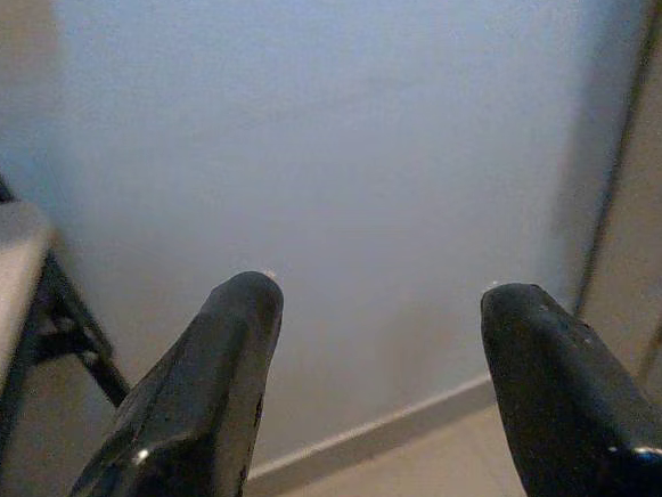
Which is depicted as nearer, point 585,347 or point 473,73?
point 585,347

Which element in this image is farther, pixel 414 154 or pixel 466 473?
pixel 466 473

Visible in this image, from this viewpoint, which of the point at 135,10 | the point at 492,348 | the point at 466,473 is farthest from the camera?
the point at 466,473

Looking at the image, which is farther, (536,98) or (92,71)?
(536,98)

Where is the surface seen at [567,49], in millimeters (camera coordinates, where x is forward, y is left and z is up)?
(550, -284, 238)

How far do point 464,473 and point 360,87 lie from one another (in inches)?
27.92

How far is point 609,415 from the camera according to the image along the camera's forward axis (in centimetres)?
5.9

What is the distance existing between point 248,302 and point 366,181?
1.609 feet

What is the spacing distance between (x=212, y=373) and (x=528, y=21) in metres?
0.577

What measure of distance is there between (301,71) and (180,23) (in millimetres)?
119

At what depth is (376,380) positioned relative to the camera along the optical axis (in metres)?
0.791

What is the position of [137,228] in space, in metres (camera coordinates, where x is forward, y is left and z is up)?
(0.499, 0.206, 0.020)

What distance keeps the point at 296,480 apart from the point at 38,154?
71.4 centimetres

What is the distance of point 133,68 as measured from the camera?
16.58 inches

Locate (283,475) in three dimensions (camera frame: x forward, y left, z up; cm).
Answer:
(85.2, 8.9, -42.3)

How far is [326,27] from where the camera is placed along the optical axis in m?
0.455

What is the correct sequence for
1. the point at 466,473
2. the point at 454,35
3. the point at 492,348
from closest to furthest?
1. the point at 492,348
2. the point at 454,35
3. the point at 466,473

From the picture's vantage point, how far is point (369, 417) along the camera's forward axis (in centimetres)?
84.7

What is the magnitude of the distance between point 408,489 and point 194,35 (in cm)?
79.9

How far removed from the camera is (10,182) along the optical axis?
0.434 metres

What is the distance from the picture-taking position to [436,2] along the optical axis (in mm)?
474

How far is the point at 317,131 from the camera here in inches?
20.04

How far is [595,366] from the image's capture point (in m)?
0.066
